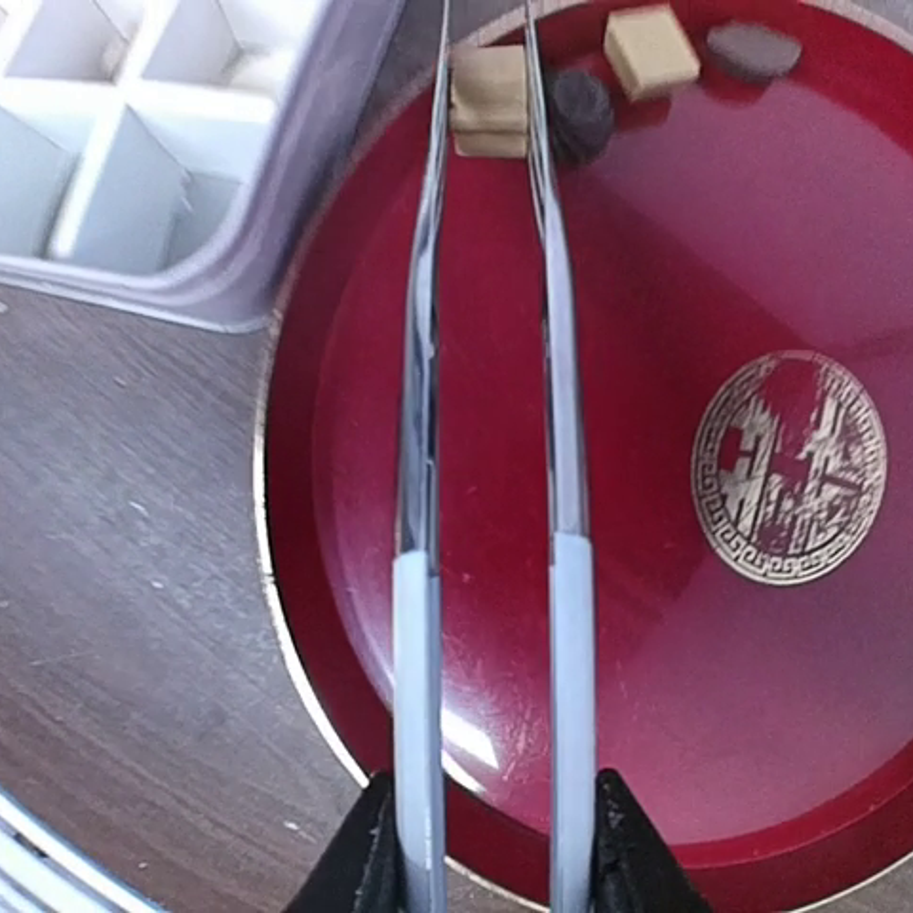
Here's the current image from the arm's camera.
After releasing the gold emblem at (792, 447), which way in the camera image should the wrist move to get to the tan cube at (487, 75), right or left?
left

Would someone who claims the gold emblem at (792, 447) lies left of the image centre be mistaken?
yes

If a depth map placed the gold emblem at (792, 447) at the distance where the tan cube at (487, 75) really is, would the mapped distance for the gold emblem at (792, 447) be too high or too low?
too low

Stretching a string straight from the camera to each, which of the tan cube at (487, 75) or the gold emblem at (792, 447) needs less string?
the tan cube

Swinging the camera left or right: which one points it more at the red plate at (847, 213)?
right

